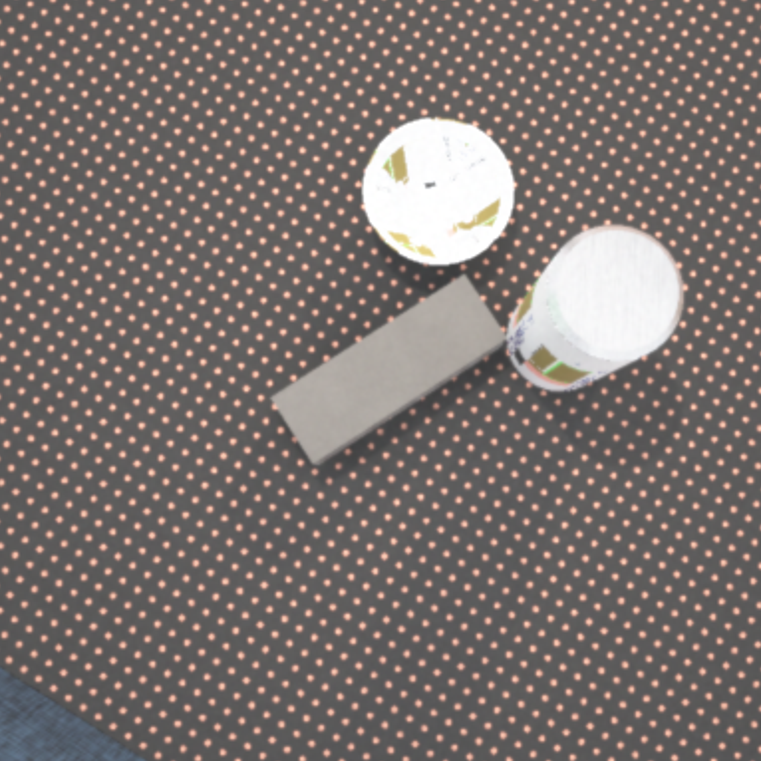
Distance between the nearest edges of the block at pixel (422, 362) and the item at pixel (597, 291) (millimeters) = 5
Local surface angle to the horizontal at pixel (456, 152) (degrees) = 55
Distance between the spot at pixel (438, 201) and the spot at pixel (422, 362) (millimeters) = 114
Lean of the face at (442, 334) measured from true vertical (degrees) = 90
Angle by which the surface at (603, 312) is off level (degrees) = 0
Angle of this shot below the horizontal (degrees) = 82
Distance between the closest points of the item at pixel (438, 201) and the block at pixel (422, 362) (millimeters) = 8
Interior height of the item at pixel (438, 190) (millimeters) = 34
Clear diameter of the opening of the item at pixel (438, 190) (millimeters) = 87
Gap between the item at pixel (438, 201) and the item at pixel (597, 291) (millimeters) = 36
